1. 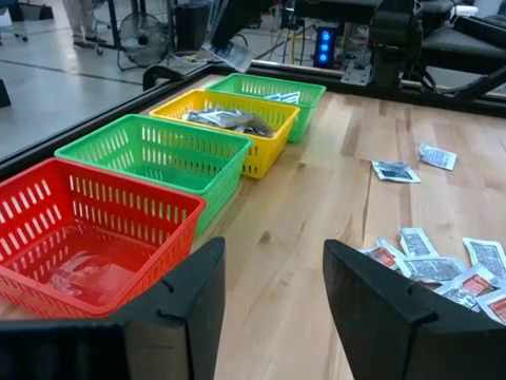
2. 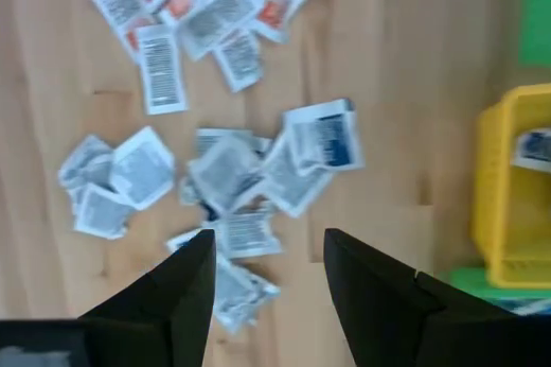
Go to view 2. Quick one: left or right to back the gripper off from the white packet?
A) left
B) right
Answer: B
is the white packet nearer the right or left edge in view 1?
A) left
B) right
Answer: B
